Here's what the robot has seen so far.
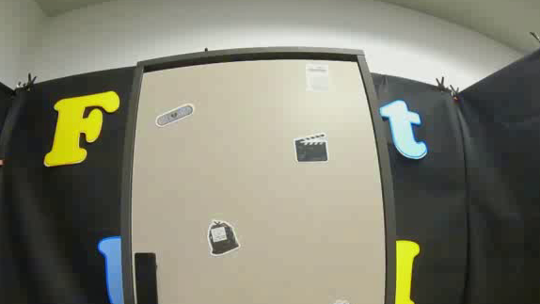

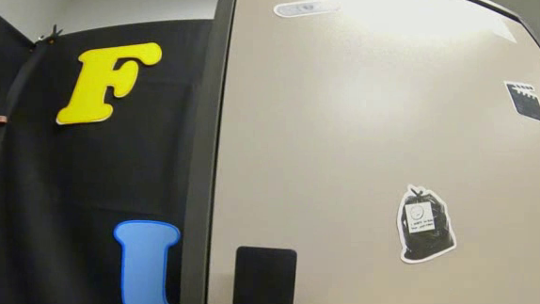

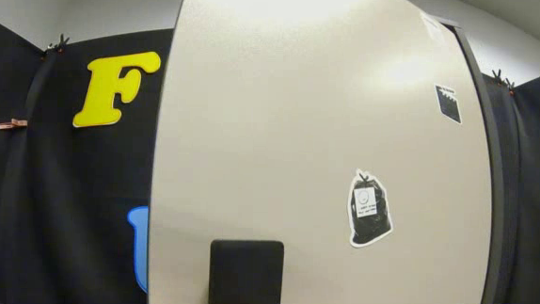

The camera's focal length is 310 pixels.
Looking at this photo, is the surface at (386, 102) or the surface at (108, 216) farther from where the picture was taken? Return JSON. {"result": "surface at (108, 216)"}
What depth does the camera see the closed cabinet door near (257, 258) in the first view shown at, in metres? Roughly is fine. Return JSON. {"result_m": 0.37}
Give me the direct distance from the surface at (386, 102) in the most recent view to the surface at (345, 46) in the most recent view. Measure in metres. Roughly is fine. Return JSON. {"result_m": 0.06}
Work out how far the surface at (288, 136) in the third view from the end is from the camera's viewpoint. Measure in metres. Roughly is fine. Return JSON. {"result_m": 0.43}
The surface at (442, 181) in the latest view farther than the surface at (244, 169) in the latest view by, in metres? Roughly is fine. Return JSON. {"result_m": 0.04}
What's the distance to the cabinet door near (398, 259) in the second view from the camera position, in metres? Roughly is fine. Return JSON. {"result_m": 0.16}
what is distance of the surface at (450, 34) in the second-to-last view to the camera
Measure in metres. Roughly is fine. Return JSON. {"result_m": 0.25}
